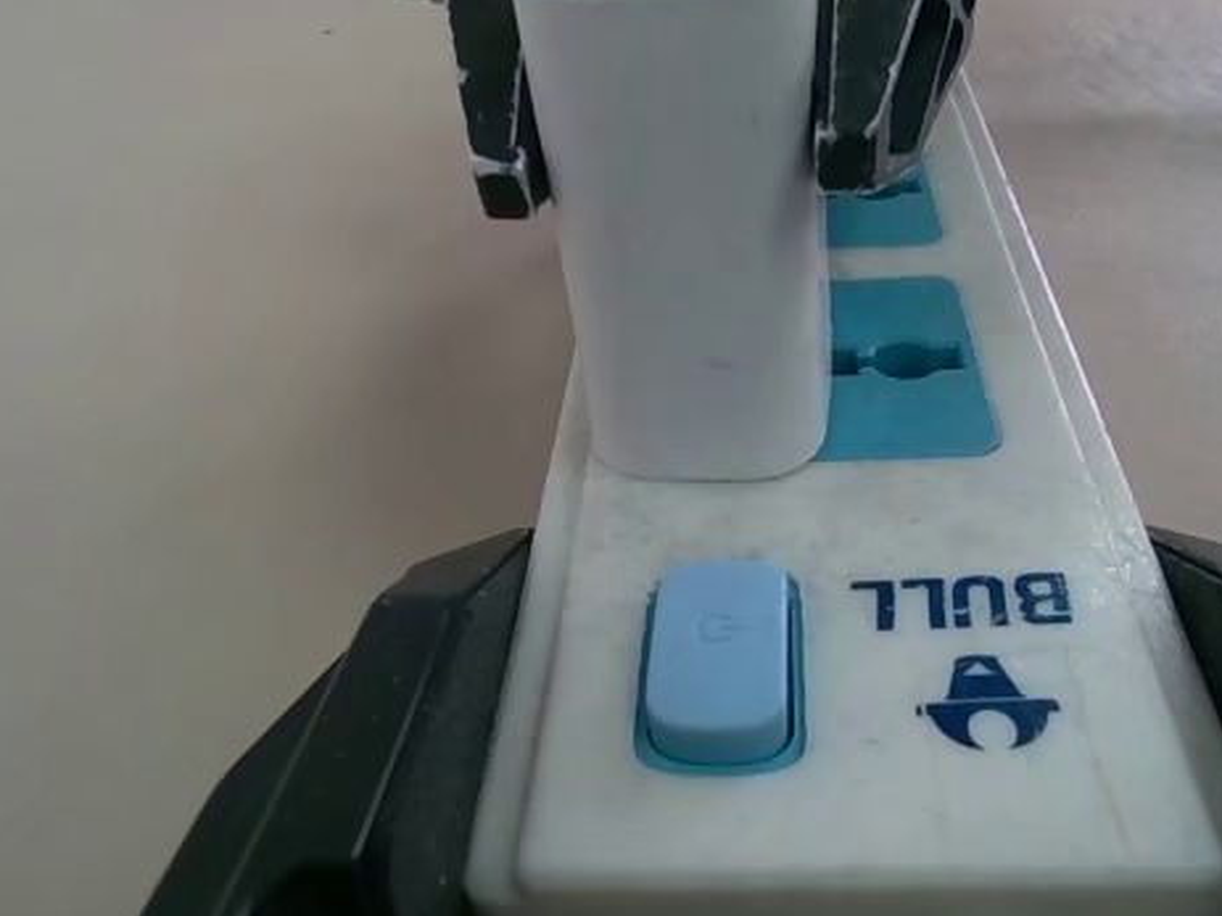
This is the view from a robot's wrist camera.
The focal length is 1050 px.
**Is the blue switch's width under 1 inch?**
Yes.

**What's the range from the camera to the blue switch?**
3.2 inches.

